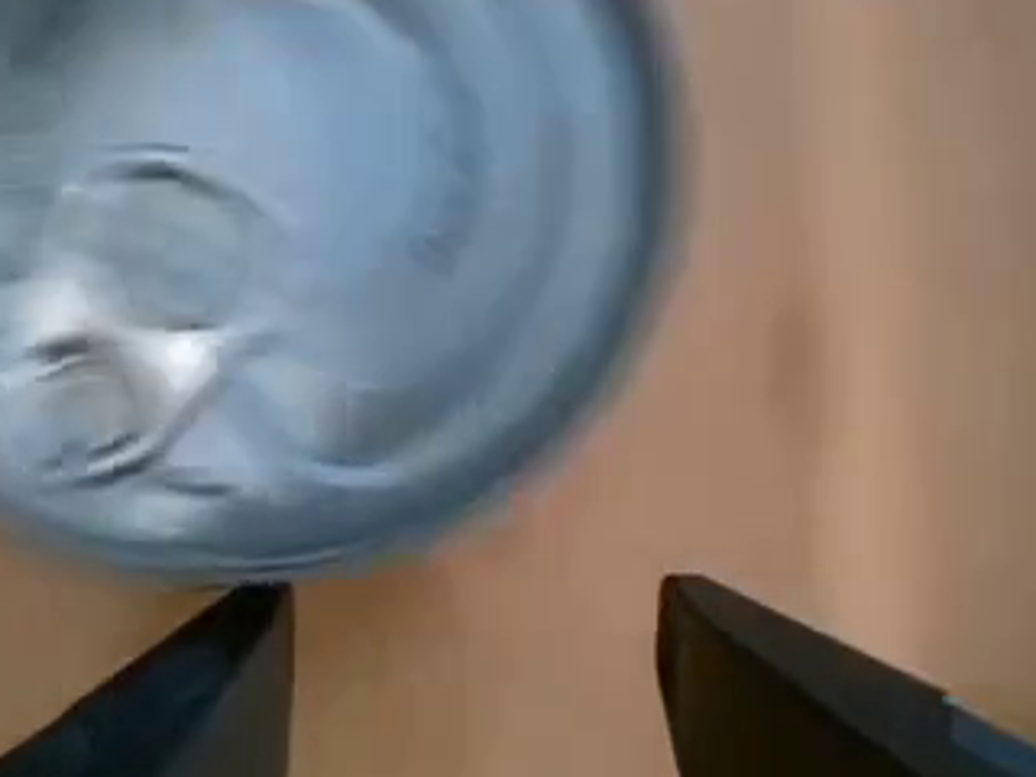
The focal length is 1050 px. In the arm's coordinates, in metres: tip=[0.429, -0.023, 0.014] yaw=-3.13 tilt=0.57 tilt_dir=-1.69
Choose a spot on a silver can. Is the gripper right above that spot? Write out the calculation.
Silver can: pixel (225, 160)
Going straight down, the gripper lands at: (469, 623)
Gap right in the picture ≈ -0.029 m
Gap up in the picture ≈ 0.042 m
Picture right, in the arm's axes = (cos(yaw), sin(yaw)) = (cos(-3.13), sin(-3.13)) = (-1.000, -0.012)
Picture up, in the arm's axes = (-sin(yaw), cos(yaw)) = (0.012, -1.000)
Move = gap right × picture right + gap up × picture up = -0.029 × (-1.000, -0.012) + 0.042 × (0.012, -1.000) = (0.030, -0.042) m
New position = tip + move = (0.429, -0.023) + (0.030, -0.042) = (0.459, -0.065) m
Distance to move = √(0.030² + (-0.042)²) = 0.052 m
Lined up (within 0.02 m)? 0.052 ≥ 0.02, so no
